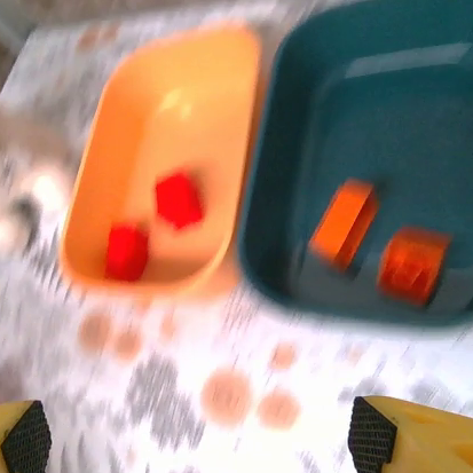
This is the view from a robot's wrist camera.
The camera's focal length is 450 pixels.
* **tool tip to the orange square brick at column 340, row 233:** 23.5 centimetres
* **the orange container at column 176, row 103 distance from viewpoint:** 46.4 centimetres
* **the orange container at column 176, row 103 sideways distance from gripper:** left by 1.6 centimetres
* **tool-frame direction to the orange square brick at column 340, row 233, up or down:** down
